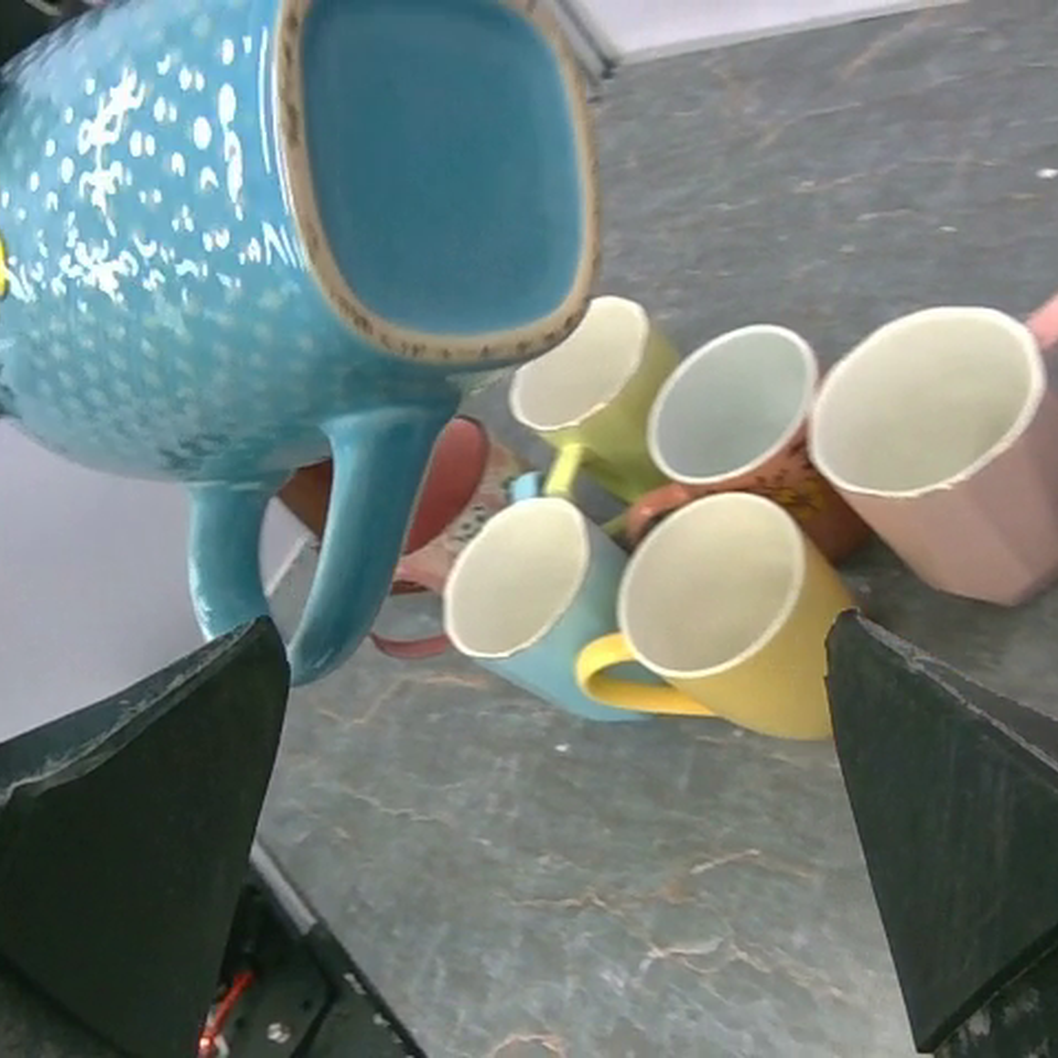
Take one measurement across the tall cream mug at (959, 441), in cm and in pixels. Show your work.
Physical size ~ 10.3 cm
Endpoints: (923, 579), (994, 310)
Apparent size = sqrt((994 - 923)**2 + (579 - 310)**2) = 278 px
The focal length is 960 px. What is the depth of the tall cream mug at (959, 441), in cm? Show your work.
Distance from the camera = focal length * physical size / apparent size = 960 * 10.3 / 278 = 35.6 cm
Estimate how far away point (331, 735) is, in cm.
63.8
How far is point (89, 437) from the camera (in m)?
0.147
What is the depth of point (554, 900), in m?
0.464
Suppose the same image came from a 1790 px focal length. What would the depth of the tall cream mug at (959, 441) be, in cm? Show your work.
Distance from the camera = focal length * physical size / apparent size = 1790 * 10.3 / 278 = 66.3 cm
